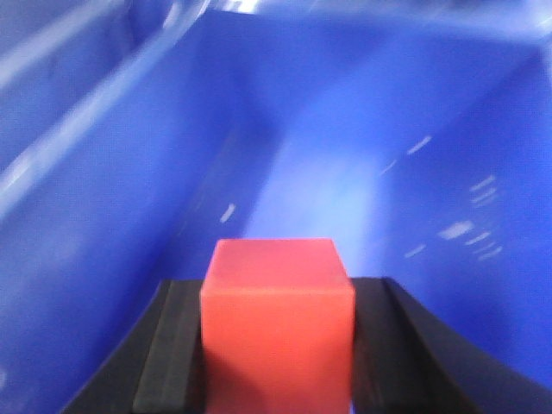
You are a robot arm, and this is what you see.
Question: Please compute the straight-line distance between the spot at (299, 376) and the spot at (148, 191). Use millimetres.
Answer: 297 millimetres

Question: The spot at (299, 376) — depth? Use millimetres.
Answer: 97 millimetres

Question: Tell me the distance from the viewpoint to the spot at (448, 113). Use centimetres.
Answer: 44.3 centimetres

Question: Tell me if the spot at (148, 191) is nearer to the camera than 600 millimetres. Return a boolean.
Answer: true

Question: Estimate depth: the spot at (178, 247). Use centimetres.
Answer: 41.2 centimetres

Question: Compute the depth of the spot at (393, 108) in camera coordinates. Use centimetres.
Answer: 45.6 centimetres

